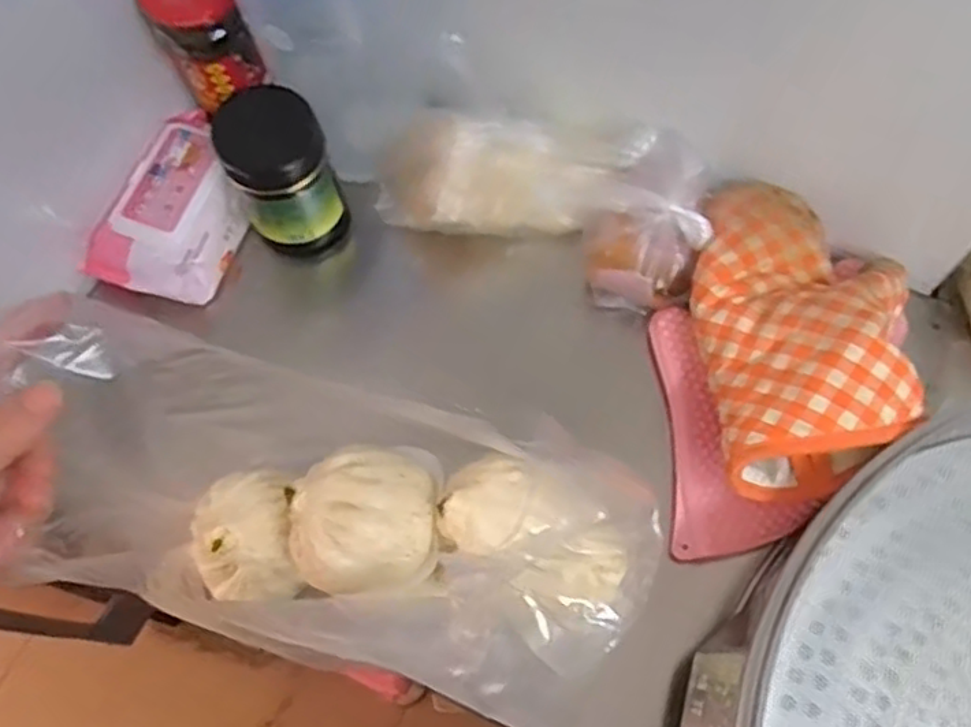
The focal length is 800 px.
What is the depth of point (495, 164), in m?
0.55
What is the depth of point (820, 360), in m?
0.49
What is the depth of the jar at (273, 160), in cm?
59.0
